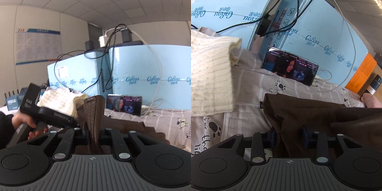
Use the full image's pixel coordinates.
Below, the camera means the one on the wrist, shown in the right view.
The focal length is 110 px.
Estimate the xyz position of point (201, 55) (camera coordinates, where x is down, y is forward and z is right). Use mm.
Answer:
(-67, 131, -140)

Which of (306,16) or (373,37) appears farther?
(373,37)

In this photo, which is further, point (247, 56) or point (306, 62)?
point (306, 62)

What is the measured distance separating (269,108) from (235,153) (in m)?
0.09

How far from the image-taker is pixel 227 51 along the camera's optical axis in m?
0.13

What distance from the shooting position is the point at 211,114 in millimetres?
118

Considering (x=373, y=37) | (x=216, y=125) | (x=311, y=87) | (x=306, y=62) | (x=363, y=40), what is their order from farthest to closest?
(x=363, y=40) → (x=373, y=37) → (x=311, y=87) → (x=306, y=62) → (x=216, y=125)

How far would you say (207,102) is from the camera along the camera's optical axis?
113 millimetres

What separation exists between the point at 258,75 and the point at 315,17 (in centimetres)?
22.4

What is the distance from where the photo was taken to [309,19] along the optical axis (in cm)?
24.0

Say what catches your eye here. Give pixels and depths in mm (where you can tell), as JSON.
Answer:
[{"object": "white charging cord", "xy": [344, 80]}, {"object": "folded cream knit sweater", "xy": [197, 73]}, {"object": "pink cloth", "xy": [372, 100], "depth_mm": 423}, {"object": "phone", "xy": [290, 68], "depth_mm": 298}, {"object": "brown leather garment", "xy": [326, 116]}, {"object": "orange box", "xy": [362, 73], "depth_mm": 582}]

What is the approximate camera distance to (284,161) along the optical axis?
59mm

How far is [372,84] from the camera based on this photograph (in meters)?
0.59

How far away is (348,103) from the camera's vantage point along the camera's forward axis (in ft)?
1.18

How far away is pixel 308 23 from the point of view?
248mm

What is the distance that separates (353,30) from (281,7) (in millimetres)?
282

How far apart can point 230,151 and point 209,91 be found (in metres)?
0.10

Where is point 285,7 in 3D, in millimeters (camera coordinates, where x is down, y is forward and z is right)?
(-278, 266, -5)
